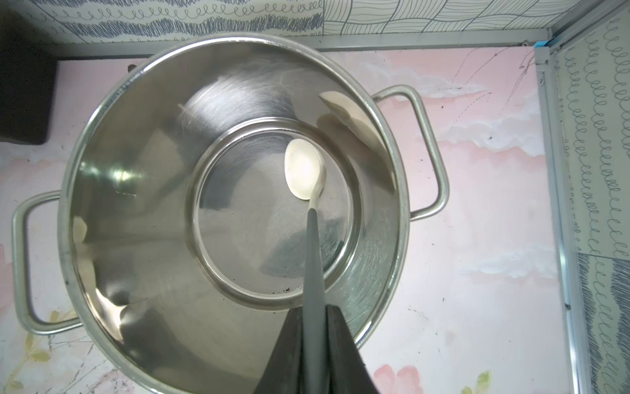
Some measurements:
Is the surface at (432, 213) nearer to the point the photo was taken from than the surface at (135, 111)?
Yes

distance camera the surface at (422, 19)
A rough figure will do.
35cm

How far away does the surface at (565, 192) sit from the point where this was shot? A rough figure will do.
37cm

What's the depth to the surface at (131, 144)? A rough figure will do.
21cm

